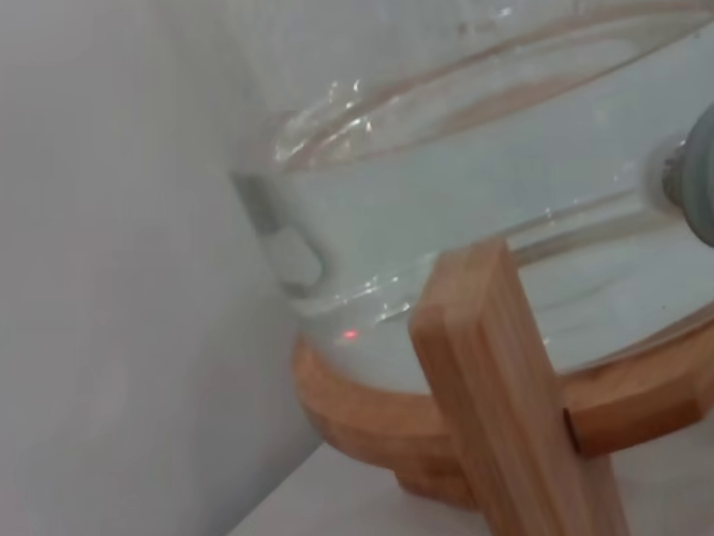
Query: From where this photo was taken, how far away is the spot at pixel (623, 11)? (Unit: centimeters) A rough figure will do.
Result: The depth is 17 cm.
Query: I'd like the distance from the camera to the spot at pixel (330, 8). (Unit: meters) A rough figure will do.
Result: I'd say 0.20 m.
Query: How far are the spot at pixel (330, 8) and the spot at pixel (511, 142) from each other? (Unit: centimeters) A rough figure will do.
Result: Approximately 5 cm.
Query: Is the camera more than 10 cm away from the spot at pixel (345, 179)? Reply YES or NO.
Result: YES
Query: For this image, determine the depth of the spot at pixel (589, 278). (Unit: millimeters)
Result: It's about 193 mm away.
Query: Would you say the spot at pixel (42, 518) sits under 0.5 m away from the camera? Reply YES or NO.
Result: YES
